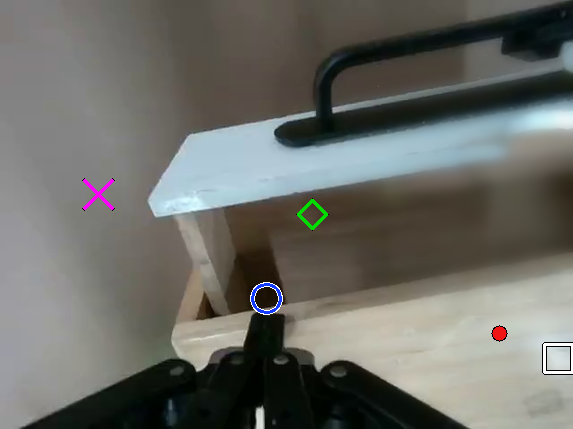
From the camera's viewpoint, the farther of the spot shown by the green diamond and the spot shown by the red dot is the spot shown by the green diamond.
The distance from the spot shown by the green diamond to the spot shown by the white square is 0.150 metres.
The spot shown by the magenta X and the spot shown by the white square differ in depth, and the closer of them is the spot shown by the white square.
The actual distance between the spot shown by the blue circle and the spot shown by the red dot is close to 0.140 metres.
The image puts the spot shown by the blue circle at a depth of 0.244 metres.
